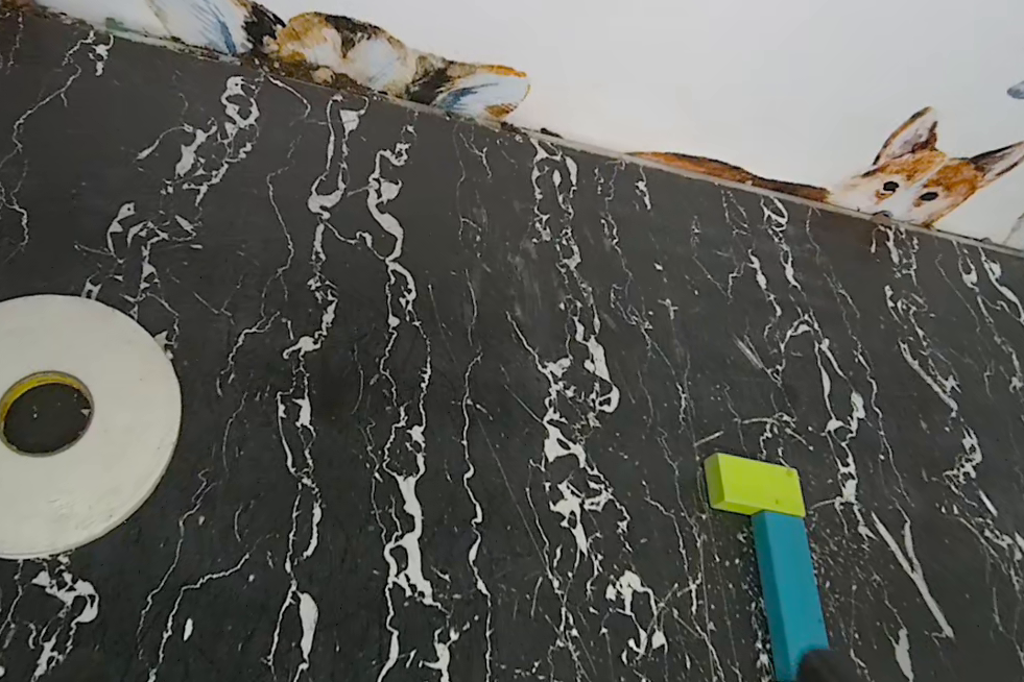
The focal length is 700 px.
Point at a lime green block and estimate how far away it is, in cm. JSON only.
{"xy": [742, 484], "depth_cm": 43.2}
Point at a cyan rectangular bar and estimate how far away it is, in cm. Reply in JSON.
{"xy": [784, 554], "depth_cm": 41.5}
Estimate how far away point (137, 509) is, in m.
0.336
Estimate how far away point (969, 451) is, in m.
0.528
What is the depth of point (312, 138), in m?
0.483
